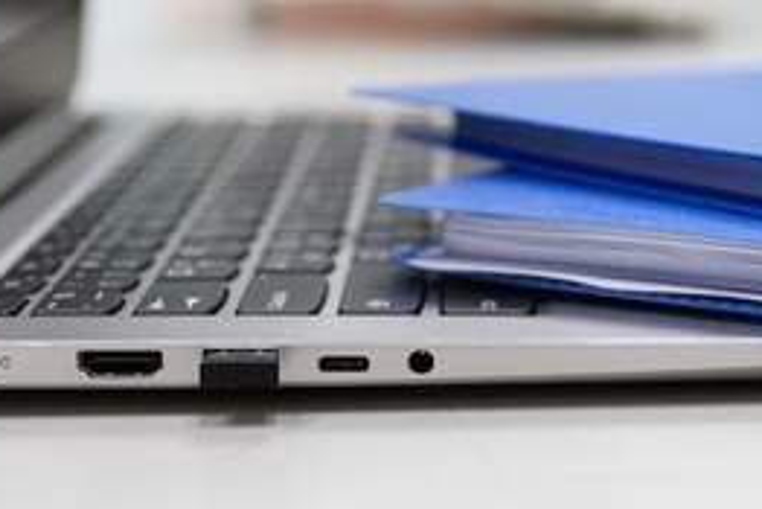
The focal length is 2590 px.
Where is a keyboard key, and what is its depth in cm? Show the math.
Pixel: (484, 301)
Opposite edges: (440, 298), (533, 303)
Size in pixels = sqrt((533 - 440)**2 + (303 - 298)**2) = 93 px
Actual size ~ 1.7 cm
Distance = focal length * actual size / size in pixels = 2590 * 1.7 / 93 = 47.3 cm
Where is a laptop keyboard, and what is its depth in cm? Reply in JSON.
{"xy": [245, 231], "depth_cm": 52.9}
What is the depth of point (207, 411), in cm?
44.9
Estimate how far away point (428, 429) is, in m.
0.441
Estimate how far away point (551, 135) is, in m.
0.510
